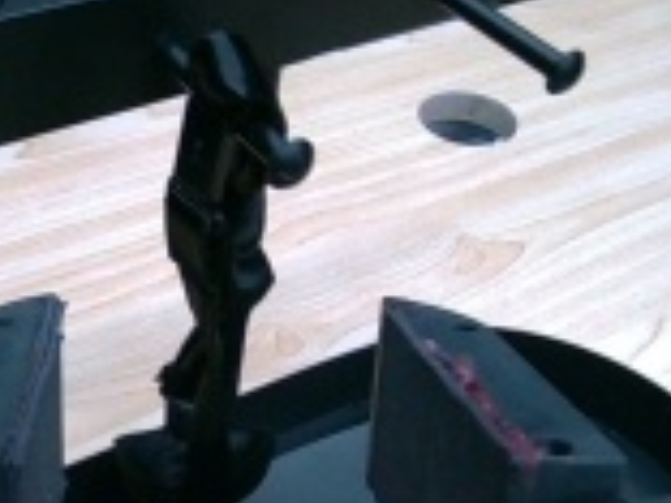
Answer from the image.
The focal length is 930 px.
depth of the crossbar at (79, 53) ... 6.3 inches
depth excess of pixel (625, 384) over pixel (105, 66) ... 7.2 inches
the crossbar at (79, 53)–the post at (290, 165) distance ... 1.7 inches
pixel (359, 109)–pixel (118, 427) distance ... 9.5 inches
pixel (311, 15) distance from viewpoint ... 7.6 inches
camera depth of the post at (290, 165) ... 6.0 inches
